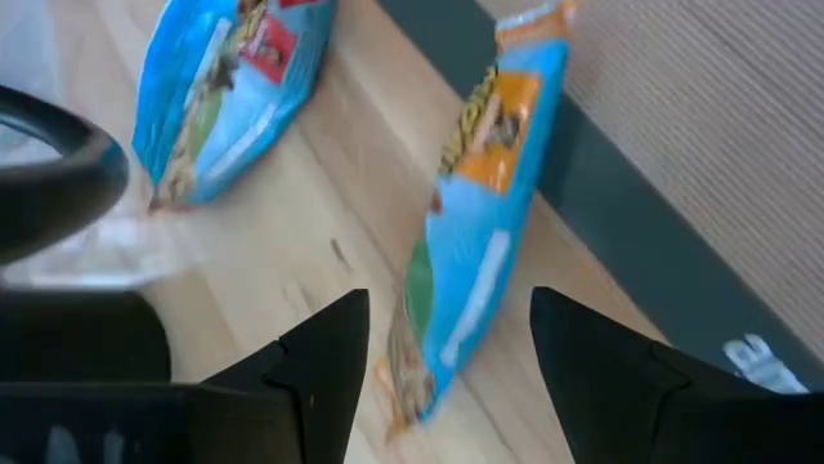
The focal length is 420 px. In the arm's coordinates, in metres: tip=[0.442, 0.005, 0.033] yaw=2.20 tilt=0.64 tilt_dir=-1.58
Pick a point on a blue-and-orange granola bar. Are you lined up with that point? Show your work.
Blue-and-orange granola bar: at (474, 246)
Where the gripper would land if it went straight down: (471, 303)
Gap right in the picture: about 0.003 m
Gap up in the picture: about 0.015 m
Picture right, in the arm's axes = (cos(yaw), sin(yaw)) = (cos(2.20), sin(2.20)) = (-0.589, 0.808)
Picture up, in the arm's axes = (-sin(yaw), cos(yaw)) = (-0.808, -0.589)
Move = gap right * picture right + gap up * picture up = 0.003 * (-0.589, 0.808) + 0.015 * (-0.808, -0.589) = (-0.014, -0.006) m
New position = tip + move = (0.442, 0.005) + (-0.014, -0.006) = (0.428, -0.001) m
Length of the move = sqrt((-0.014)^2 + (-0.006)^2) = 0.015 m
Lined up (within 0.02 m)? 0.015 < 0.02, so yes
